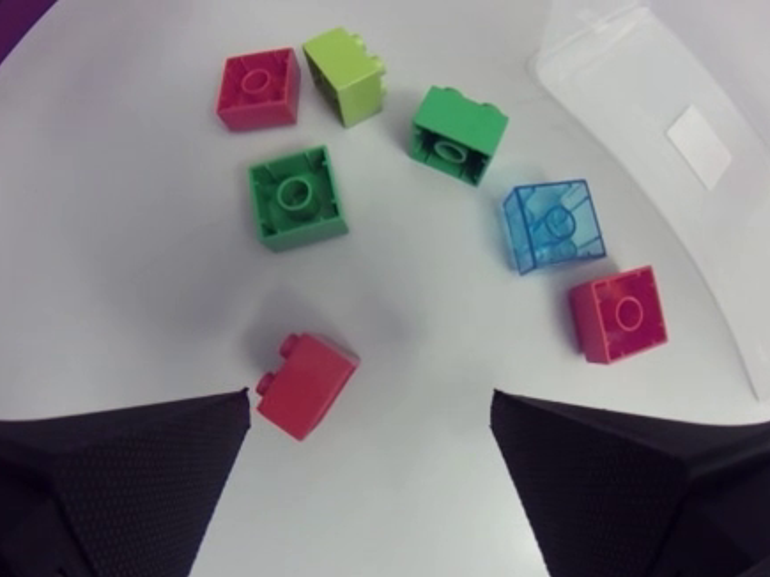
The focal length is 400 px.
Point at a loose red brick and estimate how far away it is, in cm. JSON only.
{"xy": [303, 383], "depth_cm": 12.6}
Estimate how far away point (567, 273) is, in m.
0.155
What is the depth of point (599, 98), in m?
0.163
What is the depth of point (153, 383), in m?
0.160
